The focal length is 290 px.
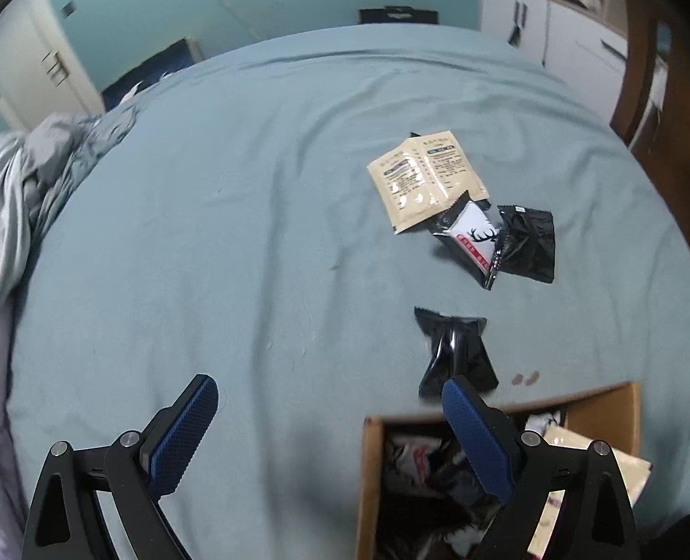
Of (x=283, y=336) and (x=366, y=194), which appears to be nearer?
(x=283, y=336)

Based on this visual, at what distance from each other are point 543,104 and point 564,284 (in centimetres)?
36.0

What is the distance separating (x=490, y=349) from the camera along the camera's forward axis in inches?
7.48

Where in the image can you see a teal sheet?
[222,239]

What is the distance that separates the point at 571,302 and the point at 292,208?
0.889 feet

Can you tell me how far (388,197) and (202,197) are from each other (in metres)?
0.201

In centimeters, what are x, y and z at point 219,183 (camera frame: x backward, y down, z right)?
(-29.4, -11.1, -14.1)

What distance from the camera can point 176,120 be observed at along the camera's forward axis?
15.98 inches

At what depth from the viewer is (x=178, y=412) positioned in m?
0.077

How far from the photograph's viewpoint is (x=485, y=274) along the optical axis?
0.679 ft

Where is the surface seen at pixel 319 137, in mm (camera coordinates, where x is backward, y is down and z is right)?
(-312, -168, -28)

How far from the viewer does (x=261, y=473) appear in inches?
6.41

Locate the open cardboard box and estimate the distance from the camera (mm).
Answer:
(374, 486), 102 mm

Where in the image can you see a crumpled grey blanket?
(3,220)

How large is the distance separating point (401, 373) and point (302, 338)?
0.075m

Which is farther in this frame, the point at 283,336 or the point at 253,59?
the point at 253,59

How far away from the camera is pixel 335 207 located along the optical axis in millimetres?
258

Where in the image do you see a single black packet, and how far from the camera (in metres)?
[456, 351], 0.171 metres

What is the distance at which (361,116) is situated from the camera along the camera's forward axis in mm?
326

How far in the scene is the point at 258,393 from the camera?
7.46 inches

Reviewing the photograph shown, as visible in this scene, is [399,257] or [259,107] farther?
[259,107]
